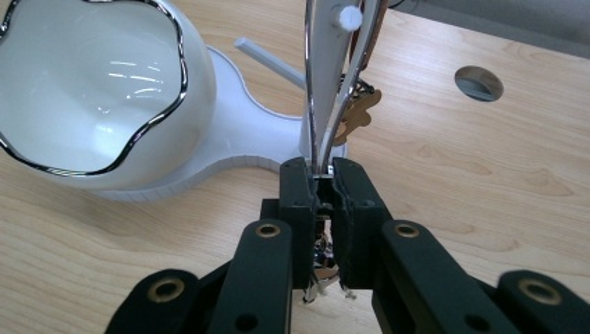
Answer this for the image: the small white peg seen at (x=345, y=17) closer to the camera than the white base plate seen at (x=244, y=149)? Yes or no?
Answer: Yes
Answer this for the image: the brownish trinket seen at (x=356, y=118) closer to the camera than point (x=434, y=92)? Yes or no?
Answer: Yes
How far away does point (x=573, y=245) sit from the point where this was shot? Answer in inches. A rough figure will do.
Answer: 9 inches
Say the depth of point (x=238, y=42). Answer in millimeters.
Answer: 163 millimeters
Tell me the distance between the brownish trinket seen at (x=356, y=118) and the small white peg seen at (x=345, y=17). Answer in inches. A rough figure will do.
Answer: 6 inches
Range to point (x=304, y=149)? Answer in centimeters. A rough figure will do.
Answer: 23 centimeters
